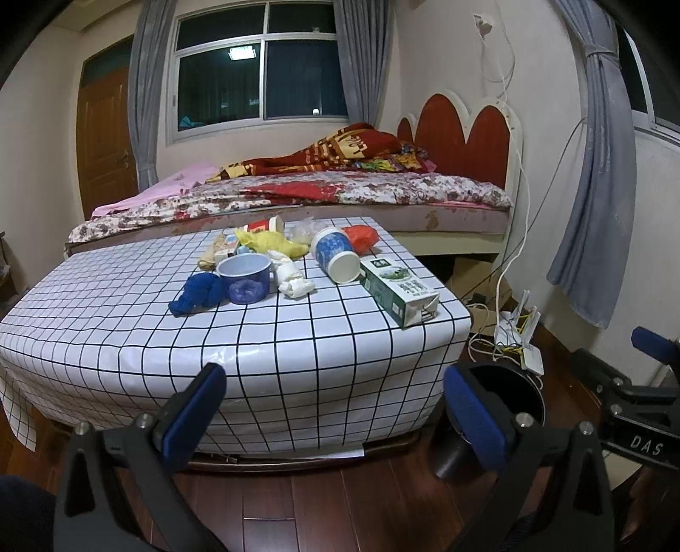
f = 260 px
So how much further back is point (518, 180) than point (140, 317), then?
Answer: About 538 mm
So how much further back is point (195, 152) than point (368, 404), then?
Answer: About 1434 mm
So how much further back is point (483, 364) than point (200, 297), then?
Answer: About 154 mm
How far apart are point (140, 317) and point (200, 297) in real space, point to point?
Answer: About 121 mm
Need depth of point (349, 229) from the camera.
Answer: About 486 mm
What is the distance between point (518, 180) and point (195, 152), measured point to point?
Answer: About 2328 mm
